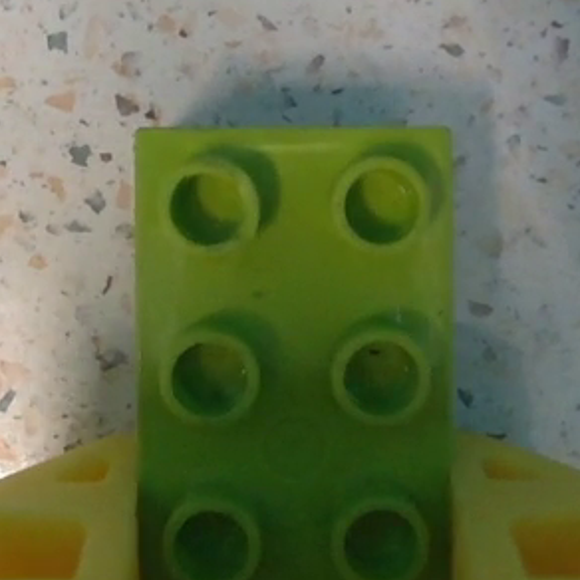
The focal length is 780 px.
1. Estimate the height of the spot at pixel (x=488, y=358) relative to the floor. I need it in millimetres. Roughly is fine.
0
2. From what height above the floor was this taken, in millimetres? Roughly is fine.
95
